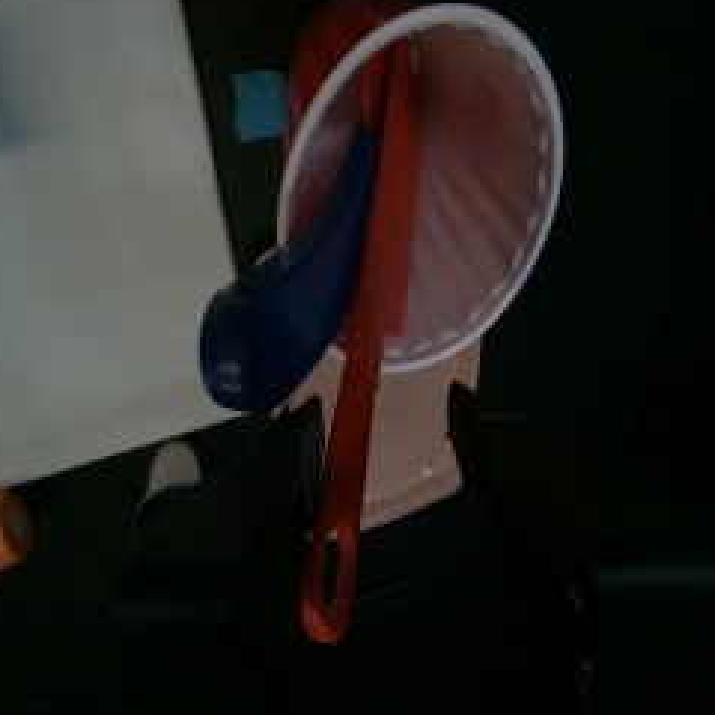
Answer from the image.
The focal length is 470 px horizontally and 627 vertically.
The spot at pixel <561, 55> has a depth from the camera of 0.243 metres.
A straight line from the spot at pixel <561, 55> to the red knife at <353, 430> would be 0.206 metres long.
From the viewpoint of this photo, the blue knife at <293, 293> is 0.123 metres away.
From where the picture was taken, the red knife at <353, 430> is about 0.132 metres away.
